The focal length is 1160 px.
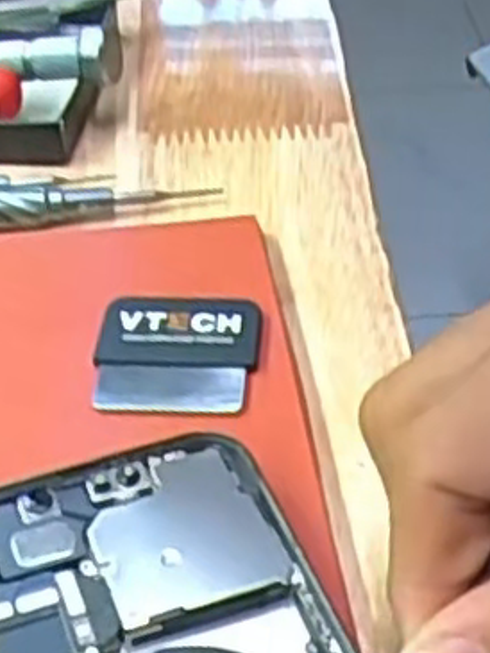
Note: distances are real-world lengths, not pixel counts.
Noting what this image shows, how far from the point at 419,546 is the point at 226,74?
25.9 centimetres

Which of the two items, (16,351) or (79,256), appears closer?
(16,351)

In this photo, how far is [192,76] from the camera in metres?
0.412

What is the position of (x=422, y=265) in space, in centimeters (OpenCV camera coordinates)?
(28.3, -9.4, 188.7)

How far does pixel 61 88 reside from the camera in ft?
1.268

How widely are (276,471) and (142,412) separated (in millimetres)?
36

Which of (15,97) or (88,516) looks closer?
(88,516)

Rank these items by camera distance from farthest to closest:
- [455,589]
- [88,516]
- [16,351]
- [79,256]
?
[79,256] > [16,351] > [88,516] > [455,589]

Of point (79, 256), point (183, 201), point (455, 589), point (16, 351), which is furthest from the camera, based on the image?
point (183, 201)

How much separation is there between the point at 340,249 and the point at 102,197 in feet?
0.234

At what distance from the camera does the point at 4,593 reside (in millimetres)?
220

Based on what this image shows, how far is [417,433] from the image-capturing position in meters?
0.190

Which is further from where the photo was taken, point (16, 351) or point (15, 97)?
point (15, 97)

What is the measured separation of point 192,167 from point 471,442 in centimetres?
21.0

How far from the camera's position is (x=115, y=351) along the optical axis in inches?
11.28

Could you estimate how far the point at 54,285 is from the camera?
0.303 meters

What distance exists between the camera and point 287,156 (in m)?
0.376

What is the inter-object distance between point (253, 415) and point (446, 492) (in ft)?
0.297

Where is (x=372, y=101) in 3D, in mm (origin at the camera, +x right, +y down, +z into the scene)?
(194, -339, 1837)

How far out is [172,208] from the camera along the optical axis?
351 millimetres

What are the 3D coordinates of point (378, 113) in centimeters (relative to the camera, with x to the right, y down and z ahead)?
(20.3, -32.1, 184.1)

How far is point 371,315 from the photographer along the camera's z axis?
1.027 feet

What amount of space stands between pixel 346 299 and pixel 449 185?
1555 mm
